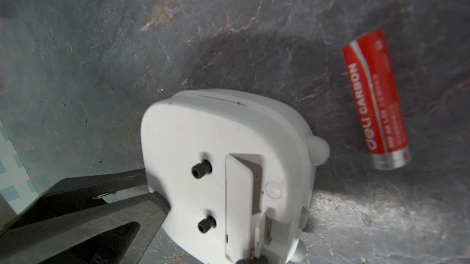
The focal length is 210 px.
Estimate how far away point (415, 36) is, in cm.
7.4
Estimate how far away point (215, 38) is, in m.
0.11
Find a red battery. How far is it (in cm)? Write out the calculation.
Pixel: (376, 100)
Opposite edges: (362, 35), (392, 169)
Span in the image = √((392 - 362)² + (169 - 35)²) = 137 px
Real span ≈ 4.7 cm
Depth = focal length · real span / span in the image = 210 · 4.7 / 137 = 7.2 cm
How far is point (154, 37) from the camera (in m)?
0.14
